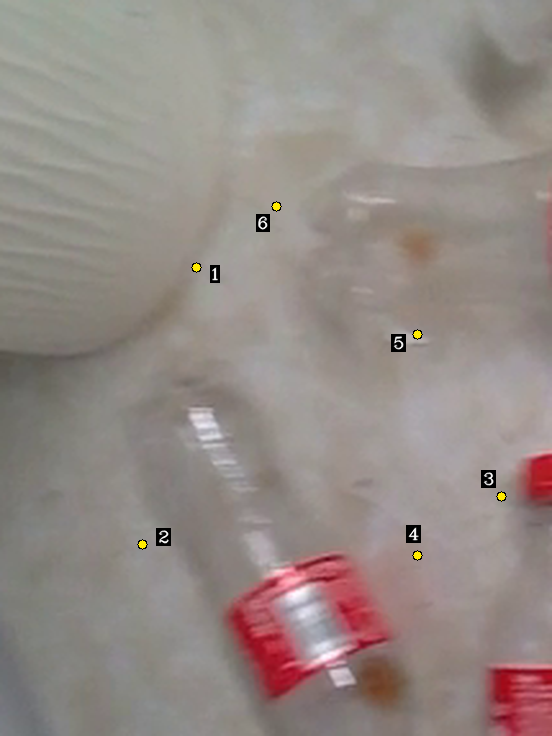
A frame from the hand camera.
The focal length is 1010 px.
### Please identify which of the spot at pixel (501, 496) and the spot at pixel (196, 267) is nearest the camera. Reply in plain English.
The closer one is the spot at pixel (501, 496).

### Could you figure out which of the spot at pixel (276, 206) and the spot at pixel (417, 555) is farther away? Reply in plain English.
The spot at pixel (276, 206) is more distant.

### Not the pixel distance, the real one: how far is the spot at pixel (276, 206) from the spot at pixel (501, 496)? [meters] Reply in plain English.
That's roughly 0.189 metres.

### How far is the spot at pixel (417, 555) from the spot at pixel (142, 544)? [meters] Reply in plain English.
That's roughly 0.173 metres.

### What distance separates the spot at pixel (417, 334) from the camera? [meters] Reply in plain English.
Somewhere near 0.464 metres.

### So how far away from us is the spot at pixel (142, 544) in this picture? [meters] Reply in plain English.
0.556 metres from the camera.

